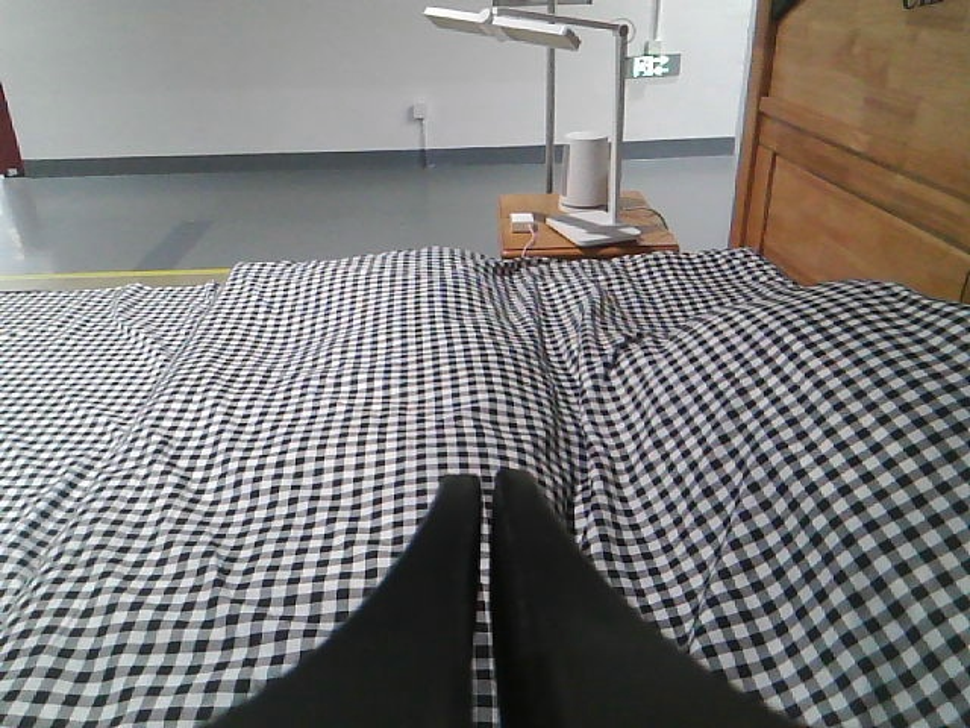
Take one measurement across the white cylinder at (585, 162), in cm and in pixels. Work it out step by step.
Actual size ≈ 18.4 cm
Opposite edges: (583, 206), (588, 131)
Size in pixels = √((588 - 583)² + (206 - 131)²) = 75 px
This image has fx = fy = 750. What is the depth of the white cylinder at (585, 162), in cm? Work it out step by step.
Depth = focal length · actual size / size in pixels = 750 · 18.4 / 75 = 184.0 cm
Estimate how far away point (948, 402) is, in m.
0.653
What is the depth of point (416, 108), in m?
4.622
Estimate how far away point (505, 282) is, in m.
1.348
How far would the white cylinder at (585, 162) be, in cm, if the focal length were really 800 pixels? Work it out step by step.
Depth = focal length · actual size / size in pixels = 800 · 18.4 / 75 = 196.3 cm
